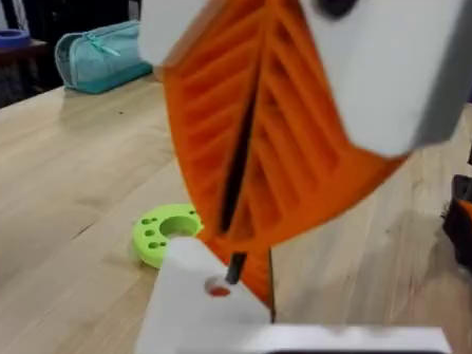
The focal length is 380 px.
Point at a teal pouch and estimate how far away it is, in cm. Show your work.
Pixel: (104, 55)
Edge pixels: (93, 30), (110, 89)
Span in pixels = √((110 - 93)² + (89 - 30)²) = 61 px
Actual span ≈ 10.3 cm
Depth = focal length · actual span / span in pixels = 380 · 10.3 / 61 = 64.2 cm
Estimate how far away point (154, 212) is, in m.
0.394
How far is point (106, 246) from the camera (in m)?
0.376
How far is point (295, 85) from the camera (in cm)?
10.8
